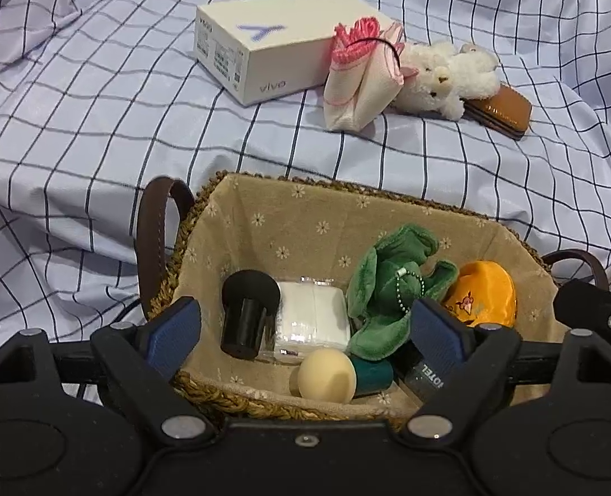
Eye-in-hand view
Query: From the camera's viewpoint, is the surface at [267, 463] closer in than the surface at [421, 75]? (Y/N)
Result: Y
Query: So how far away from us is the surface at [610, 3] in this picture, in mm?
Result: Its depth is about 386 mm.
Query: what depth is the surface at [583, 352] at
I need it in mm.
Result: That's 79 mm.
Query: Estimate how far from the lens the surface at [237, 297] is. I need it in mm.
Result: Estimated at 260 mm.
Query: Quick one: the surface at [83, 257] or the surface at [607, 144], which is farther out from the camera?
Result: The surface at [607, 144] is deeper.
